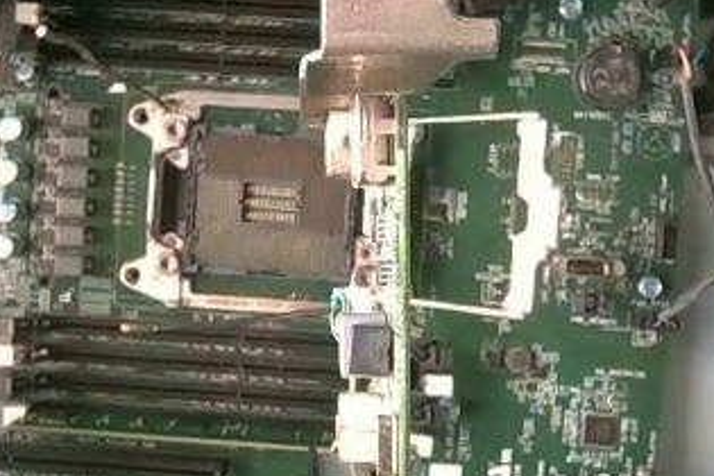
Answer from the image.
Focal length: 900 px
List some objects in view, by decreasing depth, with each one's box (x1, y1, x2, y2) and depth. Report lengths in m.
black memory slot: [16, 356, 340, 399]; 0.317 m
black memory slot: [16, 315, 335, 358]; 0.316 m
black memory slot: [14, 365, 338, 408]; 0.315 m
black memory slot: [23, 335, 338, 381]; 0.315 m
CPU socket: [120, 100, 356, 313]; 0.313 m
black memory slot: [14, 388, 333, 424]; 0.312 m
black memory slot: [97, 48, 297, 77]; 0.310 m
black memory slot: [45, 2, 317, 50]; 0.309 m

